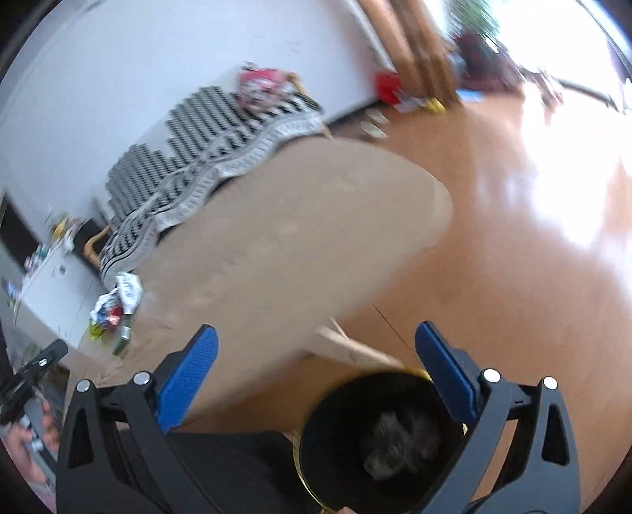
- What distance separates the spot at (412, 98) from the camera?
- 1.692 m
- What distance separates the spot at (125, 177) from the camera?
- 1.329 m
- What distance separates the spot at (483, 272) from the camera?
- 0.619 m
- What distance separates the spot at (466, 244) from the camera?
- 0.711 m
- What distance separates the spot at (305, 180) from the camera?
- 0.403 m
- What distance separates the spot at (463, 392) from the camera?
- 0.063 m
